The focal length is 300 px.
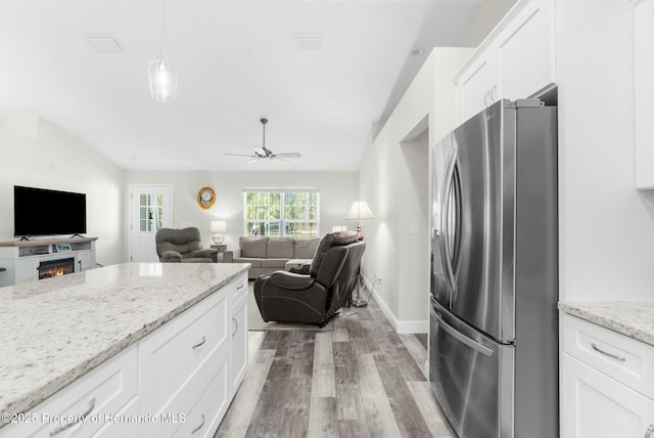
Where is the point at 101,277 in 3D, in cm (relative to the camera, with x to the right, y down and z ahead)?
(-116, 30, 157)

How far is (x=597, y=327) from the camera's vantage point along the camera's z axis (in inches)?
41.6

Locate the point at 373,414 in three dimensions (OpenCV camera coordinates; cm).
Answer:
(28, 116, 181)

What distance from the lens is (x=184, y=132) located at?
5613 millimetres

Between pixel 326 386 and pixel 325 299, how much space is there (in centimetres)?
111

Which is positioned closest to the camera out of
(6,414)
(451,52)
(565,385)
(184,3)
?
(6,414)

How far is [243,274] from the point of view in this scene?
2.15 m

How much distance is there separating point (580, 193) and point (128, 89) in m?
5.36

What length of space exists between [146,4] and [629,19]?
12.4 ft

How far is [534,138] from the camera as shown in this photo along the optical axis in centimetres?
130

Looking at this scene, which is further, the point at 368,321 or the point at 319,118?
the point at 319,118

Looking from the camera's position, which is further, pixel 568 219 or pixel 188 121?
pixel 188 121

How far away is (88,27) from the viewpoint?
3.35m

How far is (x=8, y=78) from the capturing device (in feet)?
13.5

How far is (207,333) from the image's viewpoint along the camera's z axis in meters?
1.44

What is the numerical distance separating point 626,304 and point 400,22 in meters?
3.04

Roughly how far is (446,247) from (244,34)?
3163mm

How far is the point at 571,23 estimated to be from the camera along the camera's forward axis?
123 cm

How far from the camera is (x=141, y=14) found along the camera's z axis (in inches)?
125

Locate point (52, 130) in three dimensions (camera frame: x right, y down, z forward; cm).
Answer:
(-479, -154, 532)

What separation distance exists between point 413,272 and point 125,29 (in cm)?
410

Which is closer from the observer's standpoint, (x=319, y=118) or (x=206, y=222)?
(x=319, y=118)

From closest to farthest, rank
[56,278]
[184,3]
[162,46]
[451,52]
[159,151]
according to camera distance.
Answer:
[56,278] → [451,52] → [184,3] → [162,46] → [159,151]
